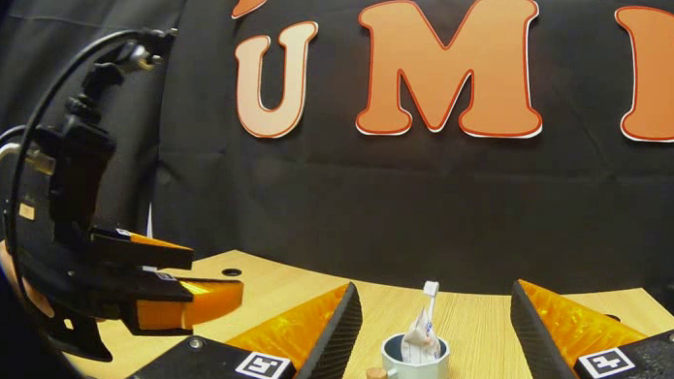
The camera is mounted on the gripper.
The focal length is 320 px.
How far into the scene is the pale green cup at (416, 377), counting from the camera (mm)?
roughly 279mm
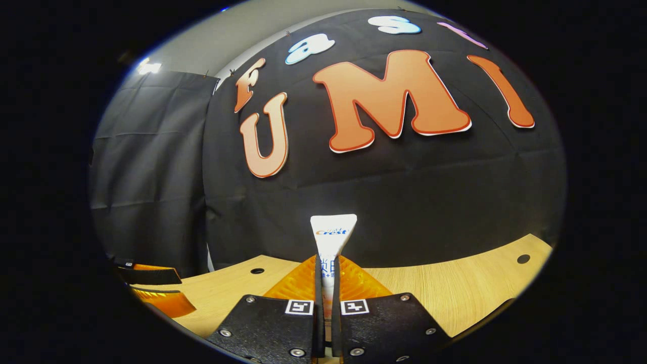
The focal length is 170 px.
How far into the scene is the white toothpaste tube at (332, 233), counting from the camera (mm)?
roughly 160mm
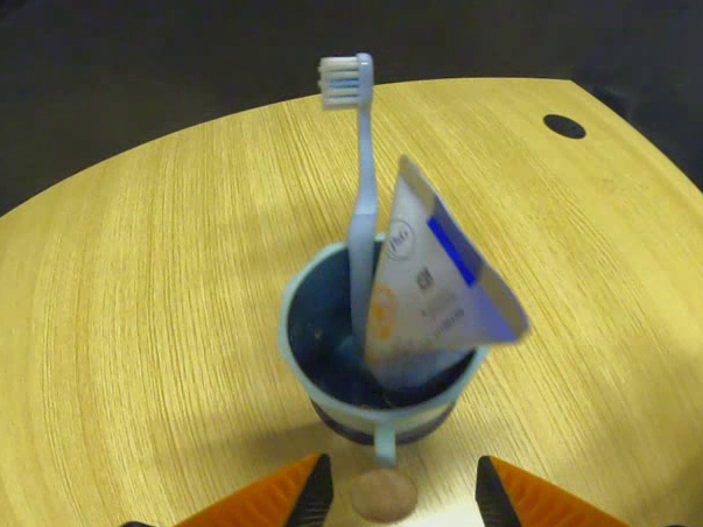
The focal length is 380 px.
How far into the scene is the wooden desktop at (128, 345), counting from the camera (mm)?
roughly 306mm
